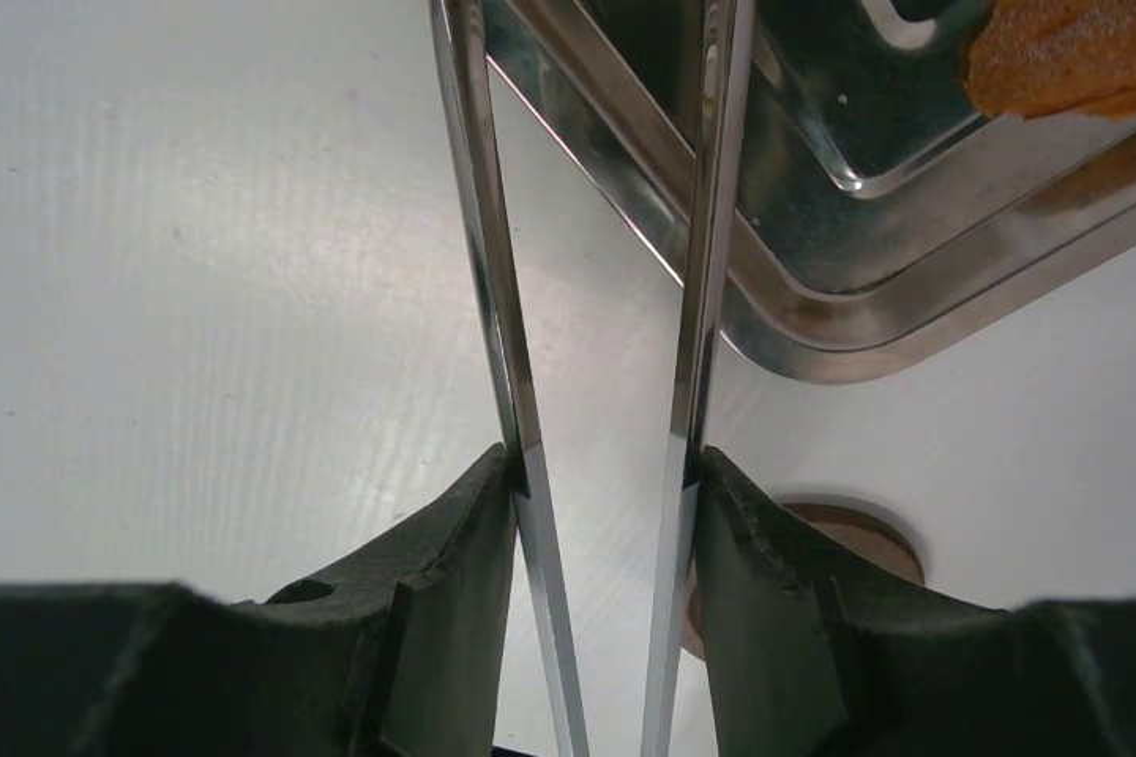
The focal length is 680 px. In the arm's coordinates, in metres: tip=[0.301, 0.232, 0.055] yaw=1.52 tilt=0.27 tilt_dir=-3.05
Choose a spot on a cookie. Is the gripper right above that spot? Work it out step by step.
Cookie: pixel (1109, 54)
Spot straight below the gripper: (614, 346)
Error right in the picture: about 0.092 m
Error up in the picture: about 0.078 m
Picture right, in the arm's axes = (cos(yaw), sin(yaw)) = (cos(1.52), sin(1.52)) = (0.051, 0.999)
Picture up, in the arm's axes = (-sin(yaw), cos(yaw)) = (-0.999, 0.051)
Move = error right * picture right + error up * picture up = 0.092 * (0.051, 0.999) + 0.078 * (-0.999, 0.051) = (-0.073, 0.096) m
Target = tip + move = (0.301, 0.232) + (-0.073, 0.096) = (0.228, 0.328) m
Distance to move = sqrt((-0.073)^2 + 0.096^2) = 0.121 m
Lined up (within 0.02 m)? 0.121 >= 0.02, so no
